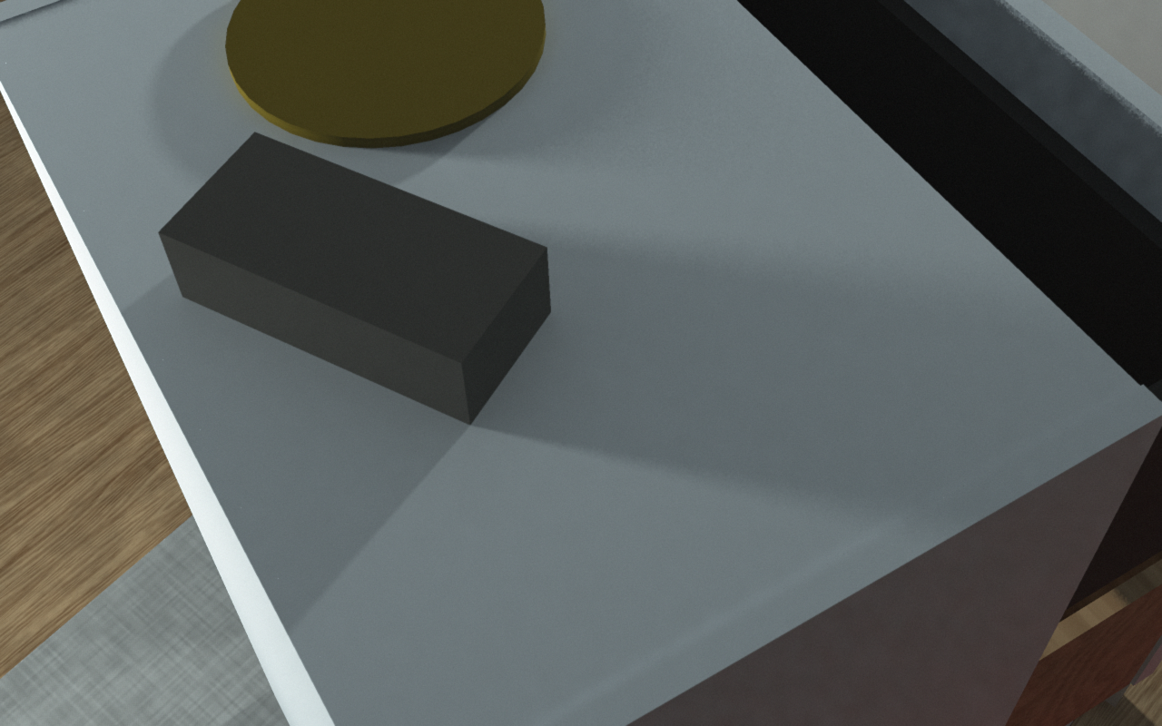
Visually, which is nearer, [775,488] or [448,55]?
[775,488]

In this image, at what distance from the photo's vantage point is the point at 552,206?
0.402 meters

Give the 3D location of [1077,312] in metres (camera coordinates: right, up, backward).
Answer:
(0.169, 0.017, -0.491)

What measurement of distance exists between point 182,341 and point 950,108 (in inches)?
11.01

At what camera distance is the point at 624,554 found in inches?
13.17

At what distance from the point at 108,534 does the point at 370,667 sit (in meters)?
1.596

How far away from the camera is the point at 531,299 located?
363 mm

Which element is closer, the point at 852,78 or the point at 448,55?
the point at 448,55

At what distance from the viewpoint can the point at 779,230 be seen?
15.54 inches

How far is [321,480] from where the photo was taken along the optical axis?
0.349m

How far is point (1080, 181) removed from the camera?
461 mm

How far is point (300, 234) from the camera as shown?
363mm

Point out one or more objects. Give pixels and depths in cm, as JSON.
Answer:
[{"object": "block", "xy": [360, 274], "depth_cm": 35.5}]

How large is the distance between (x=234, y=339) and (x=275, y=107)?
84mm

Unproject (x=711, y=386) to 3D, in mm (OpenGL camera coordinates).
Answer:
(33, -6, -363)

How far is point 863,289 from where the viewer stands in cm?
38.1

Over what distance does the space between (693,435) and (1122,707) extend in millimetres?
1465
